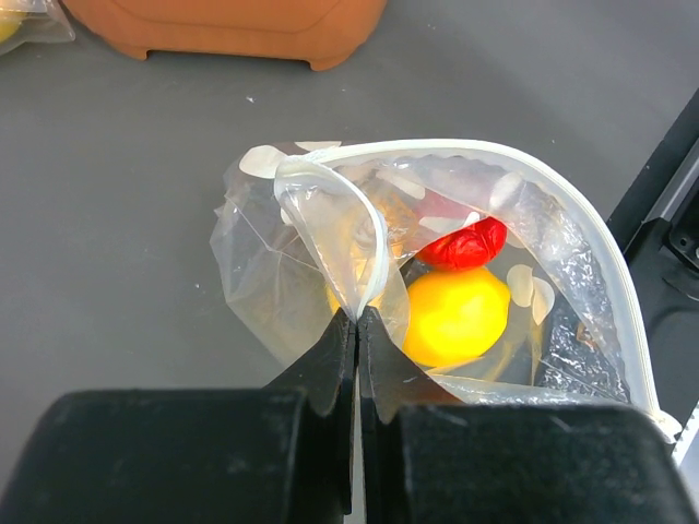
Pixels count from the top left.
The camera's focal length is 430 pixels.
1. What distance is pixel column 202, row 130 from the camera at? A rough figure will do.
33 centimetres
2. What is the depth value of pixel column 381, row 137? A rough figure will do.
36 centimetres
3. Which has the larger depth value, pixel column 665, row 316 or pixel column 339, row 38?
Pixel column 665, row 316
4. Tell me the distance between pixel column 653, row 230 and pixel column 381, row 137. A rough figure will do.
27 centimetres
5. Can you tell if pixel column 513, row 97 is more than 29 centimetres away from the camera? Yes or no?
Yes
